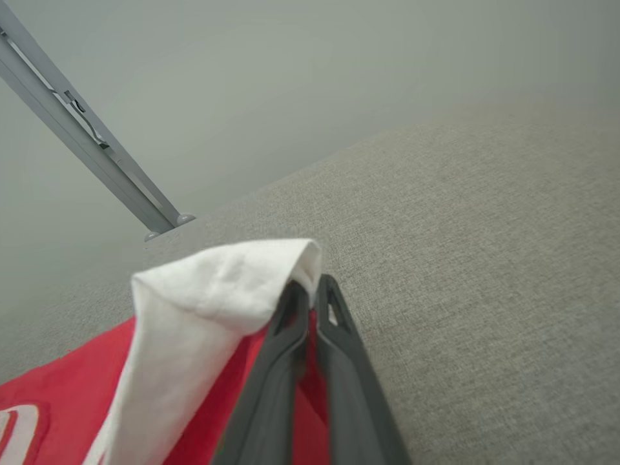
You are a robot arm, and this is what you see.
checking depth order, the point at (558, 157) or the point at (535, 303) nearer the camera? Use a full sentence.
Of the point at (558, 157) and the point at (535, 303), the lower depth value goes to the point at (535, 303).
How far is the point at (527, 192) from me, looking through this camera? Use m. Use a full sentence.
Looking through the camera, the point at (527, 192) is about 0.186 metres away.
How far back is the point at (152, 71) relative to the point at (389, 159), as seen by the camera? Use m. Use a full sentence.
The extra depth of the point at (152, 71) over the point at (389, 159) is 0.211 metres.
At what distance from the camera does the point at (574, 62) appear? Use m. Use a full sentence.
From the viewpoint of this photo, the point at (574, 62) is 0.557 metres away.
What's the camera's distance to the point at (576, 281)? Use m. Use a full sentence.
In camera coordinates, the point at (576, 281) has a depth of 0.137 metres.
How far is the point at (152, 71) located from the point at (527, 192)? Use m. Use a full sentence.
From the point at (152, 71) to the point at (527, 192) it is 0.517 metres.
